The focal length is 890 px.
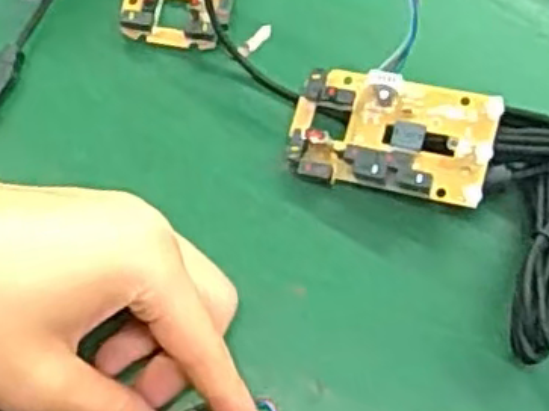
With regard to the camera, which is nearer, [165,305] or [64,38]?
[165,305]

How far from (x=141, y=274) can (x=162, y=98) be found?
12.2 cm

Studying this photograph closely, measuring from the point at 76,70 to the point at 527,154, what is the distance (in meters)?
0.188

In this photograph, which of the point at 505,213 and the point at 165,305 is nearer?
the point at 165,305

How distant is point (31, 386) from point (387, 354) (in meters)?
0.136

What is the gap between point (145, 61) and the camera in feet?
1.229

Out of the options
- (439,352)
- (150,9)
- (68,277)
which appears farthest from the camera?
(150,9)

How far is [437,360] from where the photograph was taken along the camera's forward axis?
0.335 m

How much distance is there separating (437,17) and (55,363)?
0.224 metres

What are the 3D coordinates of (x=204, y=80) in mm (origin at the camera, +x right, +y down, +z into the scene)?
(-29, -52, 370)

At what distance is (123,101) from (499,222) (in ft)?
0.531

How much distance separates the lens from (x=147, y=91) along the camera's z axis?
37.2 cm

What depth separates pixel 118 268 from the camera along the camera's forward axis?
0.265 meters

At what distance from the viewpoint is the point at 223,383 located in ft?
0.976

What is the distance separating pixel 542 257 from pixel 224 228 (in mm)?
121

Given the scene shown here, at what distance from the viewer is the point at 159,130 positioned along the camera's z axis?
0.366 metres

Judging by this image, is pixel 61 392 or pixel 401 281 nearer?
pixel 61 392

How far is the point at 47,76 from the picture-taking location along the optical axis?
374 mm

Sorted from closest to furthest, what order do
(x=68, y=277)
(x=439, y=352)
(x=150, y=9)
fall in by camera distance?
(x=68, y=277) < (x=439, y=352) < (x=150, y=9)

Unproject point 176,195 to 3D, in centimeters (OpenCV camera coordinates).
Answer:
(-4.0, -0.4, 35.7)

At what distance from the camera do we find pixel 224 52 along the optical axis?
37.2 centimetres

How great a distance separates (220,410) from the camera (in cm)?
30.5

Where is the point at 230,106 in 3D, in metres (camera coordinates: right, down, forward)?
(-0.018, -0.041, 0.366)
